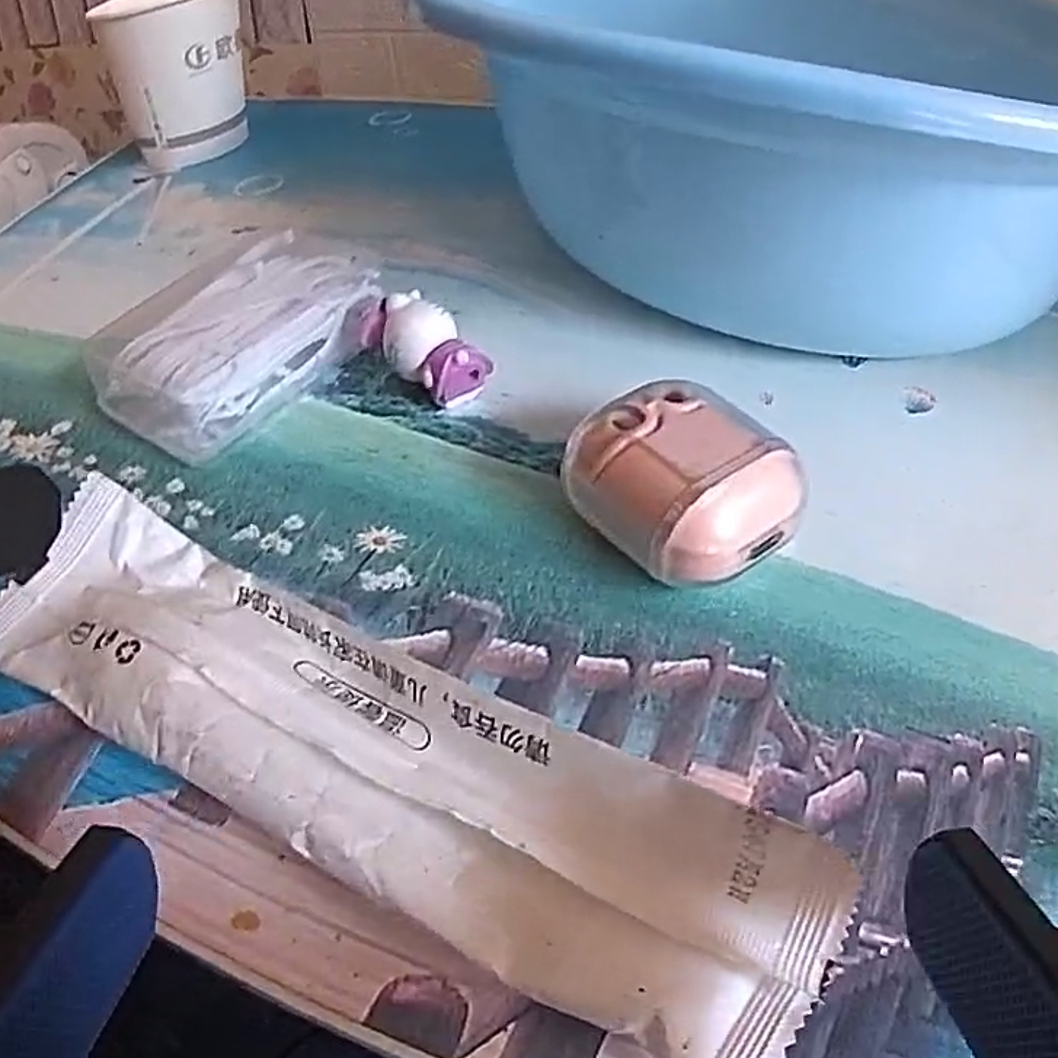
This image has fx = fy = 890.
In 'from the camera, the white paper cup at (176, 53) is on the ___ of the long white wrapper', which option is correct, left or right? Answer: Left.
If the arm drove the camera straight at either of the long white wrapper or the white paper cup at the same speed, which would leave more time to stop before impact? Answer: The white paper cup.
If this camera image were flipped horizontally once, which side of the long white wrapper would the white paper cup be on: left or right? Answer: Right.
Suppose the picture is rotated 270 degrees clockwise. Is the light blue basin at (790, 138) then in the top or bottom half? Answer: Top.
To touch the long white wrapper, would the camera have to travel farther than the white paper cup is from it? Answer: No.
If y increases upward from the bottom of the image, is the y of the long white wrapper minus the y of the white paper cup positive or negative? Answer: Negative.
